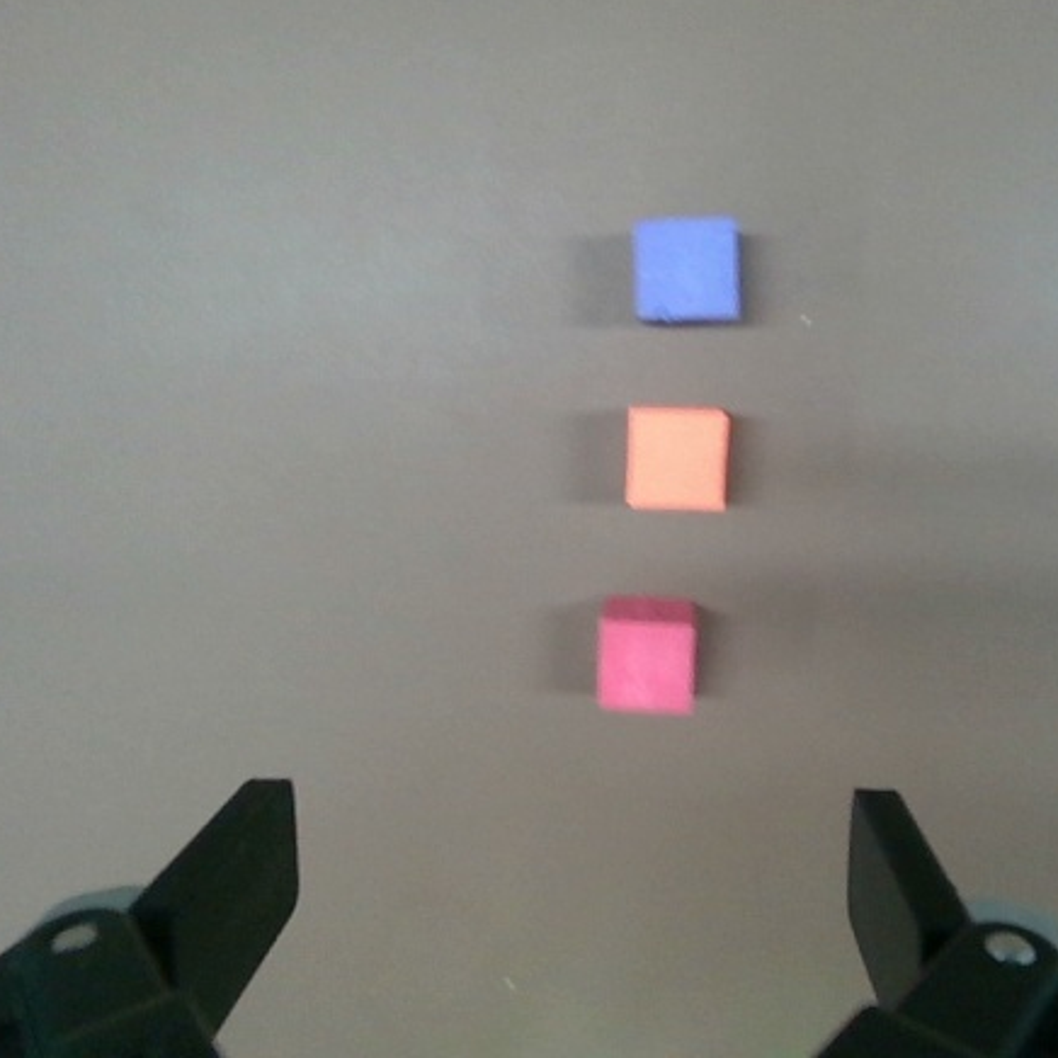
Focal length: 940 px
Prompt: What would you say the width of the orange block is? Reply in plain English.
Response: I'd put it at 0.060 m.

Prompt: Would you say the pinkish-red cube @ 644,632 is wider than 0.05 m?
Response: Yes

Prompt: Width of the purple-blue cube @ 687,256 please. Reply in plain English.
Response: Roughly 0.060 m.

